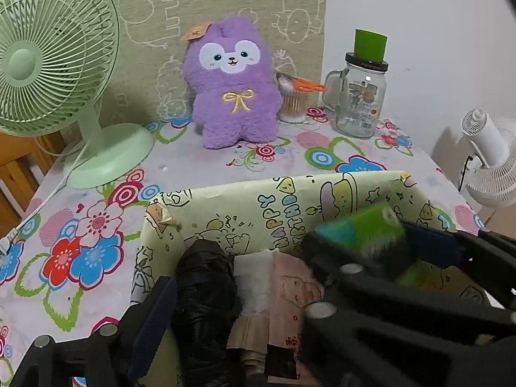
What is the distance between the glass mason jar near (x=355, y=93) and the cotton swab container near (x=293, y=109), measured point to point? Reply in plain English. The estimated distance from the cotton swab container near (x=293, y=109) to the glass mason jar near (x=355, y=93) is 4.5 in.
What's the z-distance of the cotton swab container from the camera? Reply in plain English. The cotton swab container appears at a camera distance of 15.9 in.
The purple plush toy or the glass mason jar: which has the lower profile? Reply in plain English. Of the purple plush toy and the glass mason jar, the glass mason jar is less tall.
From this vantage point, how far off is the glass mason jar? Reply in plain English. In camera coordinates, the glass mason jar has a depth of 13.2 in.
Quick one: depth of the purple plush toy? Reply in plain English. From the viewpoint of this photo, the purple plush toy is 12.2 in away.
